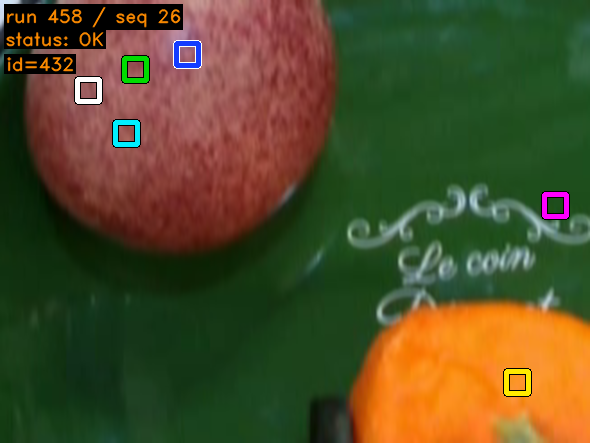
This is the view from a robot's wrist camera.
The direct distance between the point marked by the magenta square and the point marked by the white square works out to 0.11 m.
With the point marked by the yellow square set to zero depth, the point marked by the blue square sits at 0.03 m.
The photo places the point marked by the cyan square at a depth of 0.20 m.
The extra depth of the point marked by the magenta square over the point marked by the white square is 0.04 m.
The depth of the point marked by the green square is 0.20 m.
